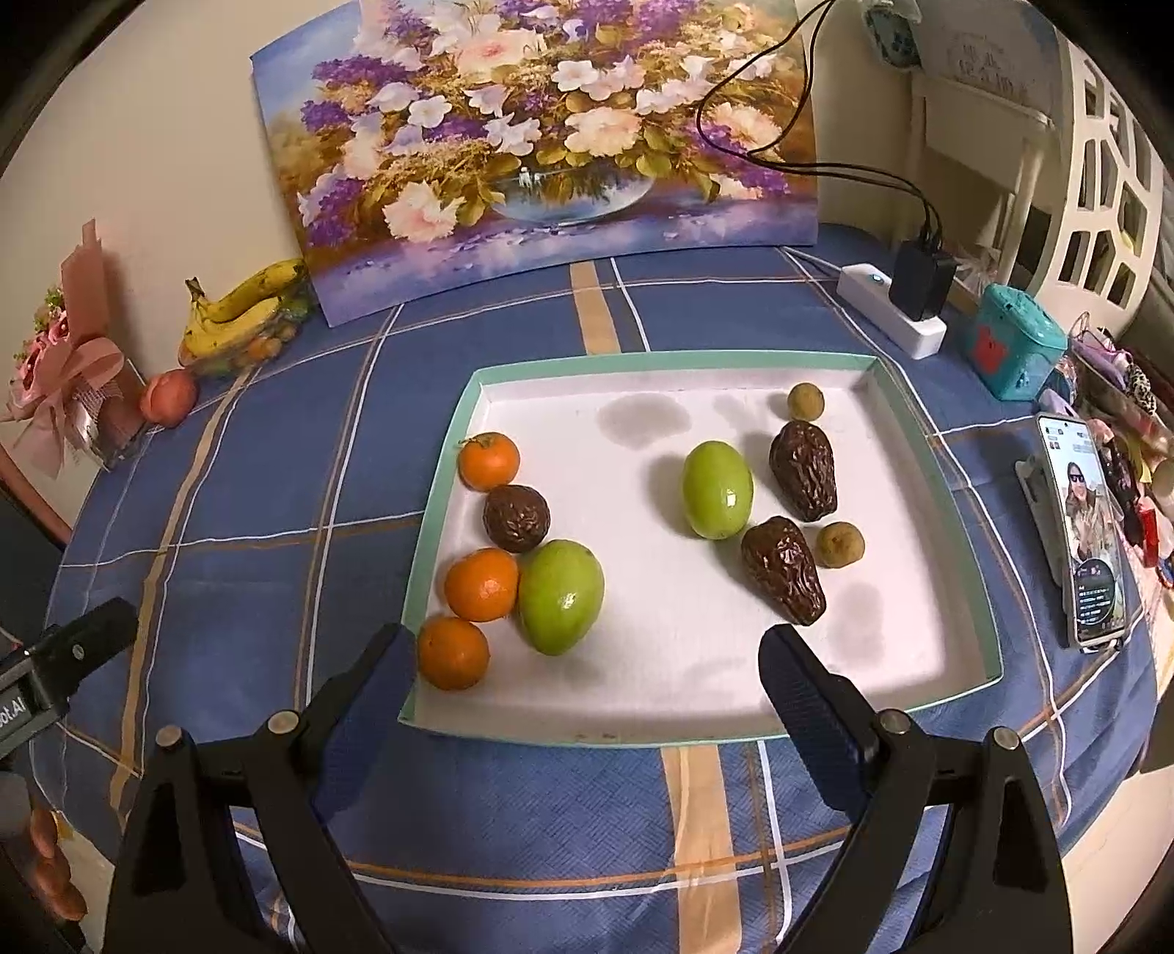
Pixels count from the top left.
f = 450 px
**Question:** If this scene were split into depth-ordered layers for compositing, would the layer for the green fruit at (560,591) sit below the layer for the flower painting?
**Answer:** no

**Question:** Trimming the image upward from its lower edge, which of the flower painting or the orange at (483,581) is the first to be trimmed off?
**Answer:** the orange

